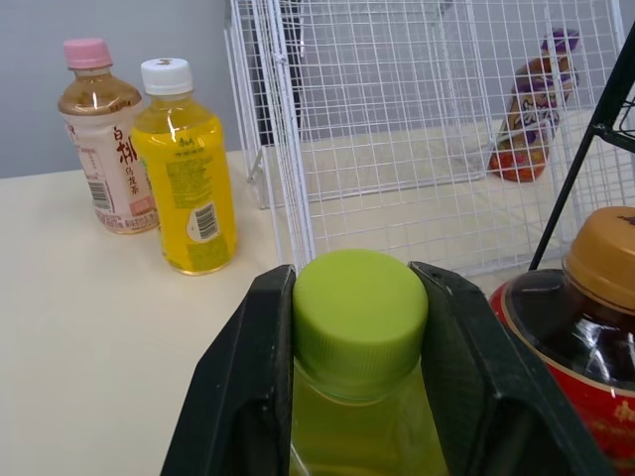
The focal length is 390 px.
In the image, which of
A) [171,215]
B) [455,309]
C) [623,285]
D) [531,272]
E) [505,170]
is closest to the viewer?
[455,309]

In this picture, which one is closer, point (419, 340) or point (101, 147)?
point (419, 340)

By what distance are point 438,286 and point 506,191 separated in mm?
416

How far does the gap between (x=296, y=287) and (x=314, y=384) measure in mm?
22

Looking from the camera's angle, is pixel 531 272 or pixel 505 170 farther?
pixel 505 170

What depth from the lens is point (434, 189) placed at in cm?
44.6

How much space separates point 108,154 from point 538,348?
0.329 meters

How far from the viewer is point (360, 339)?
0.073 meters

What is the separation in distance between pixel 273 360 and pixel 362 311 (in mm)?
24

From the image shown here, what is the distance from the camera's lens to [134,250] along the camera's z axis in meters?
0.346

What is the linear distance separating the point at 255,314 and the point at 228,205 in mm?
247

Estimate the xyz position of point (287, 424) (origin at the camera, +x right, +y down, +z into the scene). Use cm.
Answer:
(-0.5, 3.2, 6.5)

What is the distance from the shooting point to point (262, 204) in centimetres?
40.6

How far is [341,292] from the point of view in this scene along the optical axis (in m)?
0.083

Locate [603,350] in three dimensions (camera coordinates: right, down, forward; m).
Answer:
(0.083, 0.033, 0.111)

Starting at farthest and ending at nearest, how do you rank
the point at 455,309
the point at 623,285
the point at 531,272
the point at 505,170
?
1. the point at 505,170
2. the point at 531,272
3. the point at 623,285
4. the point at 455,309

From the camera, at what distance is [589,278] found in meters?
0.111

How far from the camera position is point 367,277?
0.087 meters

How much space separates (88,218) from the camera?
38.3 centimetres

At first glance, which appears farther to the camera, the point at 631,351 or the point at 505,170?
the point at 505,170

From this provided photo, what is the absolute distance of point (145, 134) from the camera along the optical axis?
10.13 inches

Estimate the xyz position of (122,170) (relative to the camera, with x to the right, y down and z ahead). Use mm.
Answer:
(-168, -58, 327)

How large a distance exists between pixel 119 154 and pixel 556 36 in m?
0.429
